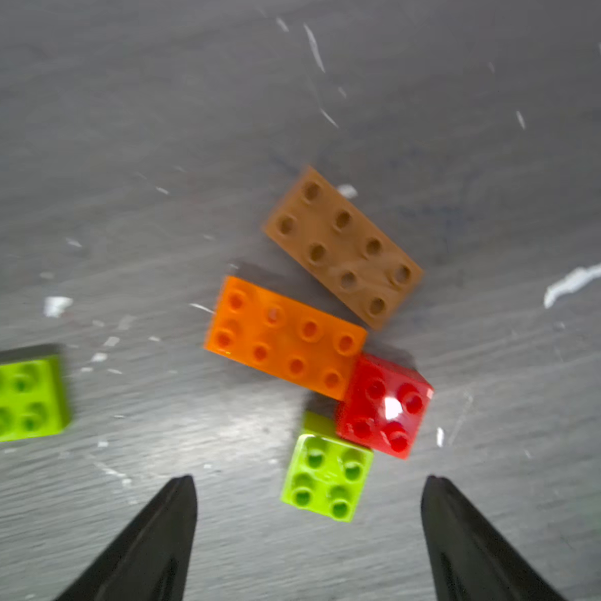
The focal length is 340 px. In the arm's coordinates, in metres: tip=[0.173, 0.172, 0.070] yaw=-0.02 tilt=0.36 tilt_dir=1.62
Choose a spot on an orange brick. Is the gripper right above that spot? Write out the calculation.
Orange brick: pixel (267, 331)
Going straight down, the gripper lands at: (325, 403)
Gap right in the picture ≈ -0.024 m
Gap up in the picture ≈ 0.033 m
Picture right, in the arm's axes = (cos(yaw), sin(yaw)) = (cos(-0.02), sin(-0.02)) = (1.000, -0.020)
Picture up, in the arm's axes = (-sin(yaw), cos(yaw)) = (0.020, 1.000)
Move = gap right * picture right + gap up * picture up = -0.024 * (1.000, -0.020) + 0.033 * (0.020, 1.000) = (-0.023, 0.033) m
New position = tip + move = (0.173, 0.172) + (-0.023, 0.033) = (0.150, 0.205) m
Length of the move = sqrt((-0.023)^2 + 0.033^2) = 0.040 m
Lined up (within 0.02 m)? 0.040 >= 0.02, so no
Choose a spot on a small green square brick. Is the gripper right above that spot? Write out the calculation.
Small green square brick: pixel (331, 463)
Going straight down, the gripper lands at: (325, 403)
Gap right in the picture ≈ 0.003 m
Gap up in the picture ≈ -0.017 m
Picture right, in the arm's axes = (cos(yaw), sin(yaw)) = (cos(-0.02), sin(-0.02)) = (1.000, -0.020)
Picture up, in the arm's axes = (-sin(yaw), cos(yaw)) = (0.020, 1.000)
Move = gap right * picture right + gap up * picture up = 0.003 * (1.000, -0.020) + (-0.017) * (0.020, 1.000) = (0.003, -0.017) m
New position = tip + move = (0.173, 0.172) + (0.003, -0.017) = (0.176, 0.155) m
Length of the move = sqrt(0.003^2 + (-0.017)^2) = 0.017 m
Lined up (within 0.02 m)? 0.017 < 0.02, so yes
